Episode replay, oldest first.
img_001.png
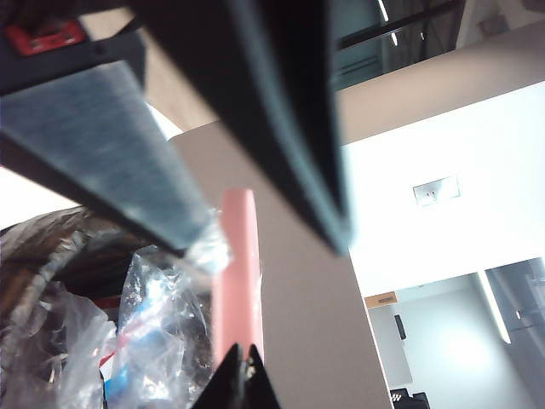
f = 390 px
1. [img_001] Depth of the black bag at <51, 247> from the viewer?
Approximately 0.17 m
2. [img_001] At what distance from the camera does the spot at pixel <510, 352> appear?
Approximately 4.90 m
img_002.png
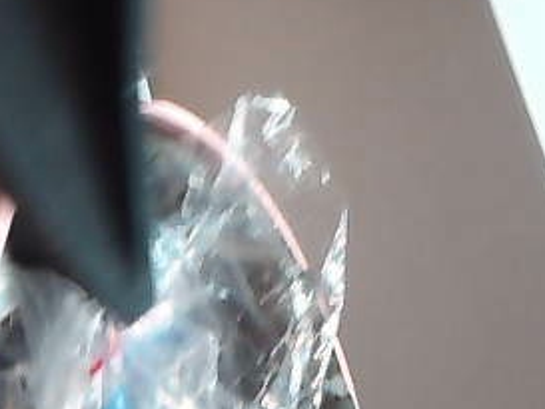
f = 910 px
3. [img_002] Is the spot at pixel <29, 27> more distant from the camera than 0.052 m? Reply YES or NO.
YES
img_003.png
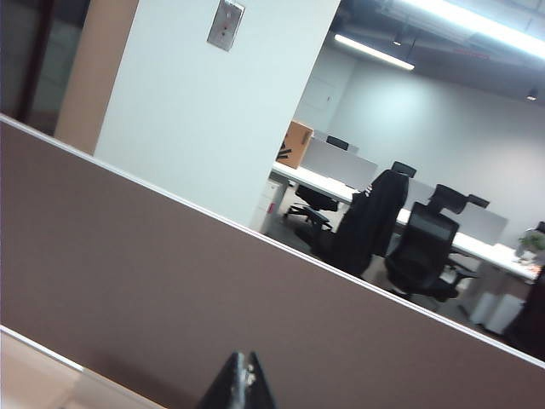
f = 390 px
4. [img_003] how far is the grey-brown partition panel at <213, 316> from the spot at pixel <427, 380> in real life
Approximately 0.30 m
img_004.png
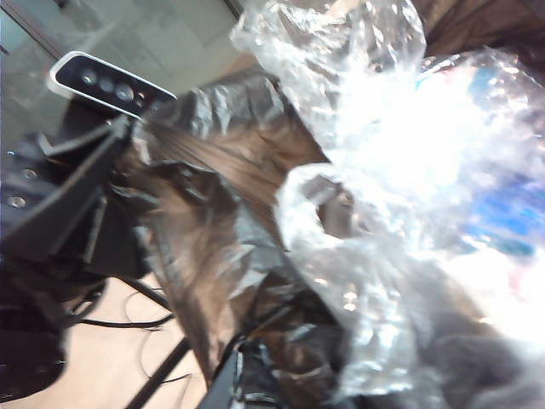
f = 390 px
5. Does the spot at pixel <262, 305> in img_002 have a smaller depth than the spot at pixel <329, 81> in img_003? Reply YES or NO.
YES
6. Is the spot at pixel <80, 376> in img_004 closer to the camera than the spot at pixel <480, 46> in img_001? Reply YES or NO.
YES
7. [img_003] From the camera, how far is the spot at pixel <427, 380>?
Approximately 0.52 m
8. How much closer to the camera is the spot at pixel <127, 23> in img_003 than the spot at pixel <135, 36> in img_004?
0.71 m
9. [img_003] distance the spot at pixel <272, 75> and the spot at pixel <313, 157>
Approximately 1.70 m
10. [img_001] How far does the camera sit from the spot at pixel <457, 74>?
Approximately 2.38 m
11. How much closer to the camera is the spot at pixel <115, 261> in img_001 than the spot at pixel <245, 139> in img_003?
1.90 m
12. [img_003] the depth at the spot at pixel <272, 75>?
Approximately 2.09 m
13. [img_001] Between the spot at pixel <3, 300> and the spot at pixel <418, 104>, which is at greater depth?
The spot at pixel <418, 104>
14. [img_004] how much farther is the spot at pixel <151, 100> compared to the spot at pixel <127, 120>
Approximately 0.08 m
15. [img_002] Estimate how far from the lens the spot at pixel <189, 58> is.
Approximately 0.83 m
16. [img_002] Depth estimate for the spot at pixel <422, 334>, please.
Approximately 0.71 m
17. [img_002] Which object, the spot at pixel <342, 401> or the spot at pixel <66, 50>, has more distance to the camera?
The spot at pixel <342, 401>
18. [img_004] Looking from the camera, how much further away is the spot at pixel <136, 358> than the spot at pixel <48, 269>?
Approximately 1.50 m
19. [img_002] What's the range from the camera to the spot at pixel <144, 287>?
Approximately 0.14 m
